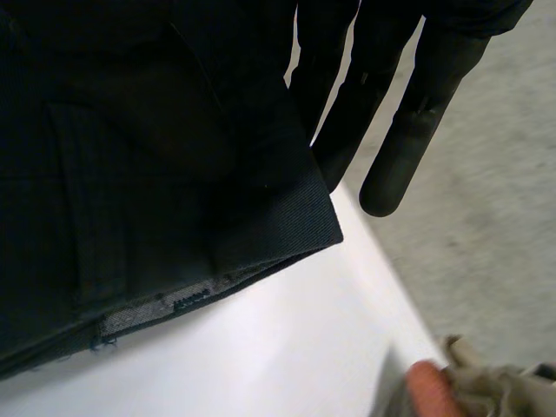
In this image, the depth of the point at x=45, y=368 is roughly 13.6 cm.
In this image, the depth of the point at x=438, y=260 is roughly 56.2 cm.
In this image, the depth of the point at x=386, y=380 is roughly 36.3 cm.
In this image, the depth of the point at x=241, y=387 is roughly 20.8 cm.
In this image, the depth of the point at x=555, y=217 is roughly 48.3 cm.
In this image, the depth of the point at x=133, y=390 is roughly 15.8 cm.
